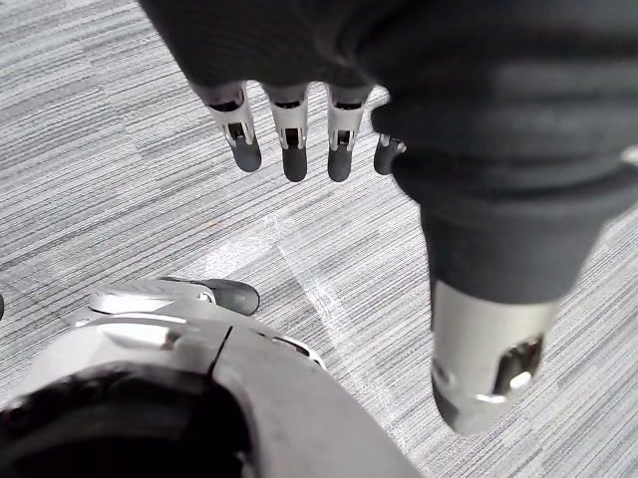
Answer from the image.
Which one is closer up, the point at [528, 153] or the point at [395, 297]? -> The point at [528, 153].
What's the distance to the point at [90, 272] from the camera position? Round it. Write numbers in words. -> Twenty inches.
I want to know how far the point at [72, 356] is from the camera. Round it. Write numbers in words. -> Seven inches.
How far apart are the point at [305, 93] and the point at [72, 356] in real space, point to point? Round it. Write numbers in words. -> Seven inches.
